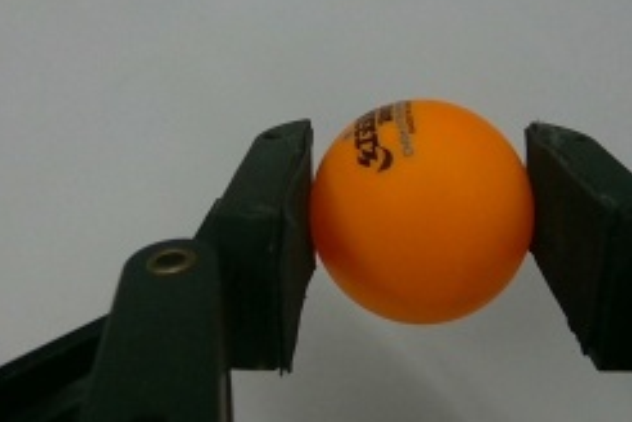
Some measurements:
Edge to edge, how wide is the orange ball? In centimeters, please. 3.5
